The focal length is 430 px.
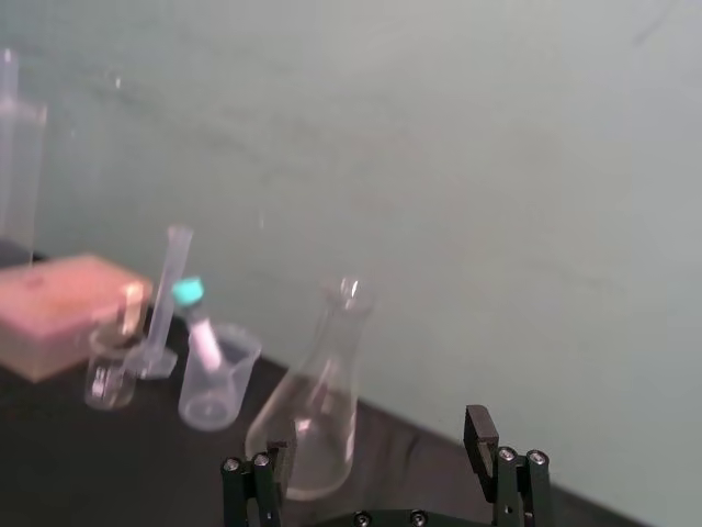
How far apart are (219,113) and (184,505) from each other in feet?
1.953

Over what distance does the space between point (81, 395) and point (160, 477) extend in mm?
101

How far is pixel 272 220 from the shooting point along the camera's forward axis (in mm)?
715

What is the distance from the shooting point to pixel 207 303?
78.7cm

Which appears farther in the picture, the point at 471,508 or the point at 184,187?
the point at 184,187

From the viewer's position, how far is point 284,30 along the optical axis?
2.098 ft

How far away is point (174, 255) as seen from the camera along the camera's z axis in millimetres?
355

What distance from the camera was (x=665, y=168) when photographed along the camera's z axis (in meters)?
0.546

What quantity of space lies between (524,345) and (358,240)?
298mm

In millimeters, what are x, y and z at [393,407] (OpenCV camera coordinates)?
(64, 233, 731)

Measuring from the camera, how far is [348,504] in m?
0.319

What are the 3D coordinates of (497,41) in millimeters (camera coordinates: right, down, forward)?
(188, -303, 566)

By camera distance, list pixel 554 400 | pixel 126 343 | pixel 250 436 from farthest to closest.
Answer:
pixel 554 400 > pixel 126 343 > pixel 250 436

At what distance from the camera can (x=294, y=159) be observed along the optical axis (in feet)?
2.234

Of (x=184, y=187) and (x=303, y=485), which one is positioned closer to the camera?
(x=303, y=485)

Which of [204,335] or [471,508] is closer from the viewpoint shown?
[204,335]

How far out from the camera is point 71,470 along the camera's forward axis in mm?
275

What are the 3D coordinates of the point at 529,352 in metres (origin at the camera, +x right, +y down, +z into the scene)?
(0.261, 0.124, 0.646)

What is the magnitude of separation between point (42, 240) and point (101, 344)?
68.5 centimetres

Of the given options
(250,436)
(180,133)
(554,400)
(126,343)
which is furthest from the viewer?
(180,133)

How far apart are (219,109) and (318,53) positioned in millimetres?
186

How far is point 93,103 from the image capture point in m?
0.758

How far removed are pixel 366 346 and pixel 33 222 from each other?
1.588 ft
